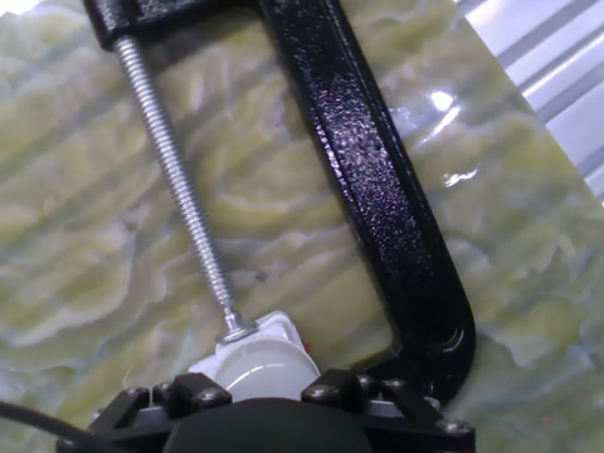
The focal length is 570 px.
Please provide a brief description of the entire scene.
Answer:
A black C-clamp with a silver threaded rod lies on a glossy, greenish surface with a marbled pattern. A rounded white object is visible at the bottom, next to the dark jaws of a gripper. Ridged, silvery material can be seen in the upper right corner.
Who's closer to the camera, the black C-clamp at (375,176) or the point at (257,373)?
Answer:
the point at (257,373)
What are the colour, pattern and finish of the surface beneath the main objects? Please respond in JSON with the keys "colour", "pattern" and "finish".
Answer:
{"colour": "yellowish green", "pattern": "marbled", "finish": "glossy"}
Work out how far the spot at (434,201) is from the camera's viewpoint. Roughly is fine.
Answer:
~34 cm
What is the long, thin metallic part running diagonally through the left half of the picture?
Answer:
It is a silver threaded rod.
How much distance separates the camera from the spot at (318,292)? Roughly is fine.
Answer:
~33 cm
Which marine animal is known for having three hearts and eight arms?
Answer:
The octopus
